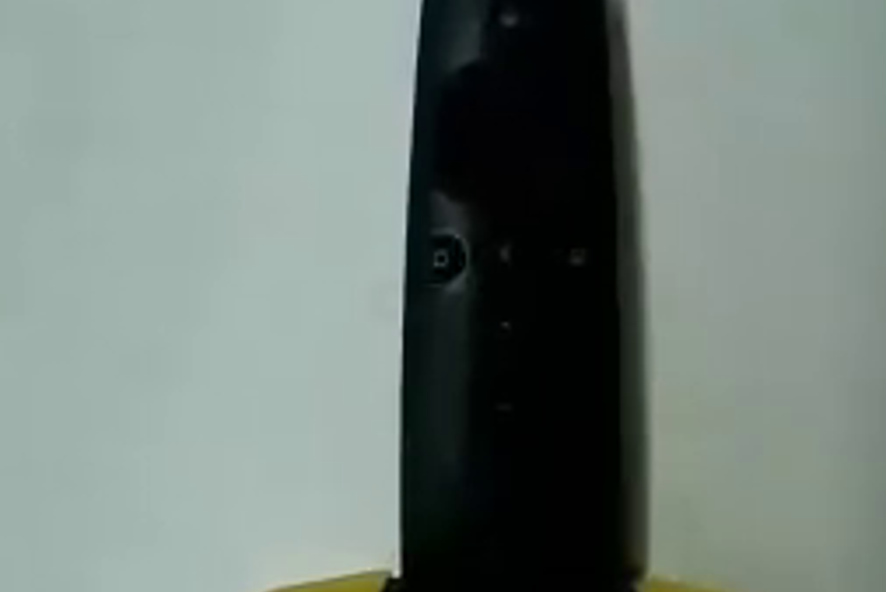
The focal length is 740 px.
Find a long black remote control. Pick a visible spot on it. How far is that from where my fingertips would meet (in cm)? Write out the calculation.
Where the fingertips would meet: pixel (507, 500), depth ≈ 12.4 cm
Long black remote control: pixel (509, 467), depth ≈ 11.3 cm
Ahead = object depth - fingertip depth = 11.3 - 12.4 = -1.1 cm
Right of the fingertips ≈ 0.1 cm
Down from the fingertips ≈ -1.1 cm
Straight-line distance = √(ahead² + right² + down²) = √((-1.1)² + 0.1² + (-1.1)²) = 1.6 cm
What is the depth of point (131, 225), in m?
0.163
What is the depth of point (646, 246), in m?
0.141
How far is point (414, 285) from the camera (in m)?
0.125
